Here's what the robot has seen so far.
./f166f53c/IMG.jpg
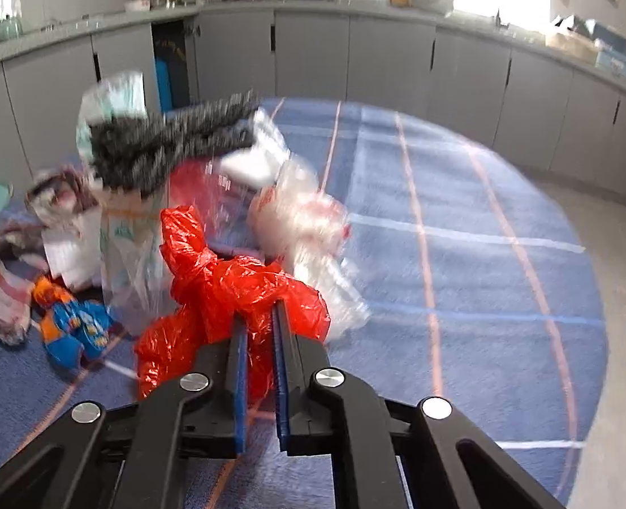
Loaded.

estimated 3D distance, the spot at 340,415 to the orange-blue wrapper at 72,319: 5.4 inches
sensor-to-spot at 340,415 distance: 2.8 inches
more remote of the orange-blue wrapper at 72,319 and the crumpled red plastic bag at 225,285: The orange-blue wrapper
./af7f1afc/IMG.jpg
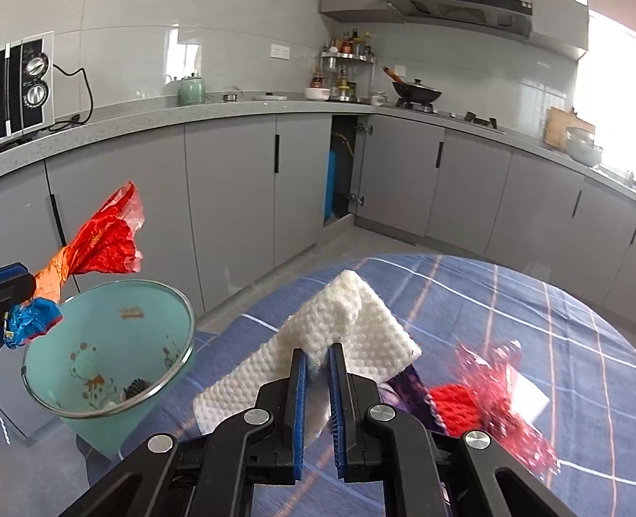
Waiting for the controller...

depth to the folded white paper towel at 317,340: 4.6 inches
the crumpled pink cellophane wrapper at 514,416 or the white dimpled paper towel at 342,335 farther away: The crumpled pink cellophane wrapper
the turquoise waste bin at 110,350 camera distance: 14.7 inches
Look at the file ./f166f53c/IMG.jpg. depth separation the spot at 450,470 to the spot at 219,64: 62.8 inches
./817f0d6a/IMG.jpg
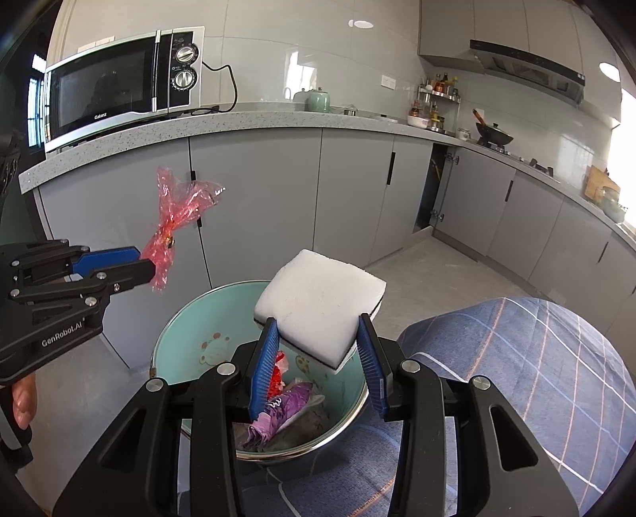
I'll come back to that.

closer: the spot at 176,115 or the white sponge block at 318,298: The white sponge block at 318,298
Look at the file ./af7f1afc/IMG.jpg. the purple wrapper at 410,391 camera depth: 7.6 inches
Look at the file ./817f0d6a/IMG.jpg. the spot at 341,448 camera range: 5.7 inches
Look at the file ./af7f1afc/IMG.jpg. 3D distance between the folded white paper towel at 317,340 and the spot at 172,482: 2.9 inches
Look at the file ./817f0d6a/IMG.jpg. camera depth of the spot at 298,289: 5.2 inches
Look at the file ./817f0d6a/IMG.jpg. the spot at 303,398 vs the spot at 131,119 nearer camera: The spot at 303,398
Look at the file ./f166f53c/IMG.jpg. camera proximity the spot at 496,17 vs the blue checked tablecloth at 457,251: The blue checked tablecloth at 457,251
